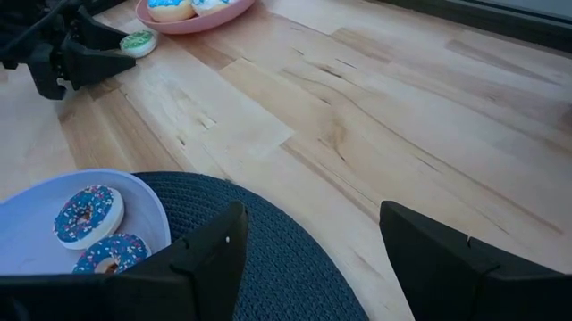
The distance between the lens and pixel (113, 150) is 286 mm.
The photo places pixel (191, 170) at a depth of 249 mm.
As the crow flies, pixel (519, 114) to pixel (520, 268) is 219 mm.
Of pixel (216, 146) and pixel (78, 28), the lower depth value goes to pixel (216, 146).
Looking through the camera, pixel (519, 114) is about 223 mm away.
Between pixel (520, 268) and pixel (367, 208), the more distant from the lens is pixel (367, 208).
